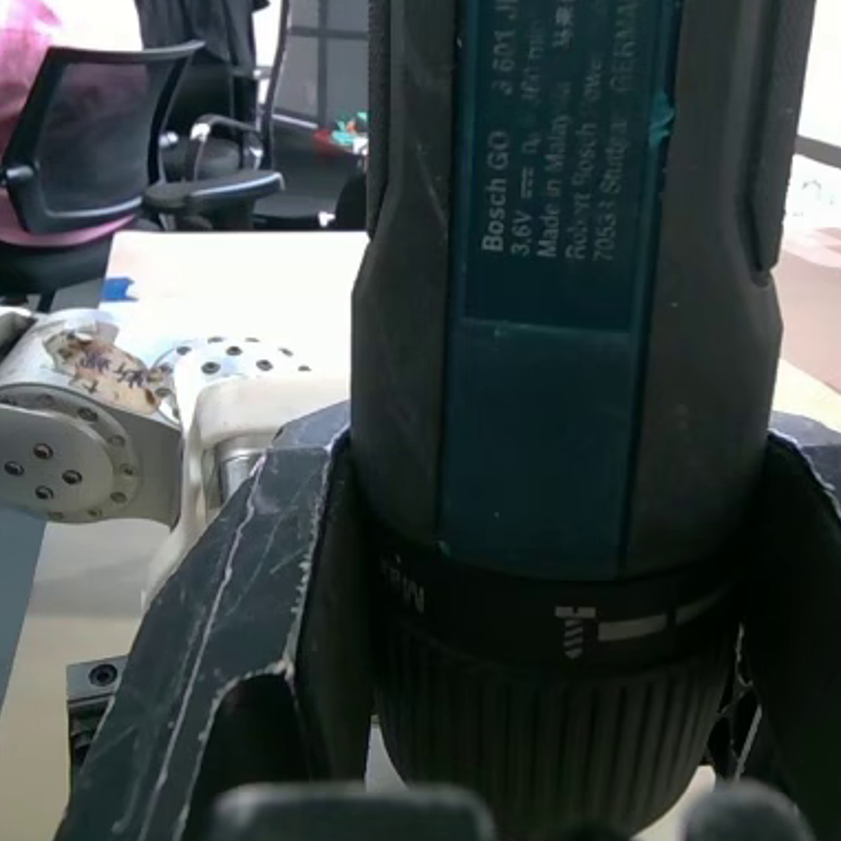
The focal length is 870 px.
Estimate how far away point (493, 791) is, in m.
0.078
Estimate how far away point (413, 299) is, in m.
0.066
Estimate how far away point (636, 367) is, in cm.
6.4
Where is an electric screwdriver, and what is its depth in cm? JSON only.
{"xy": [586, 84], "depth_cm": 6.0}
